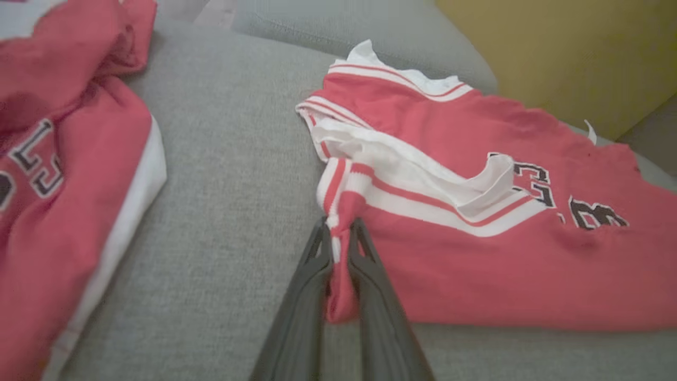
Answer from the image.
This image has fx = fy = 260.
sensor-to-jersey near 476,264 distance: 13.7 cm
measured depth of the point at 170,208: 12.0 cm
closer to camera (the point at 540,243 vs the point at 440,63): the point at 540,243
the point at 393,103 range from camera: 21.7 cm
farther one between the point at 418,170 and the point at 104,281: the point at 418,170
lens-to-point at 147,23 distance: 19.0 cm
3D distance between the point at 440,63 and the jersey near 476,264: 47.9 cm
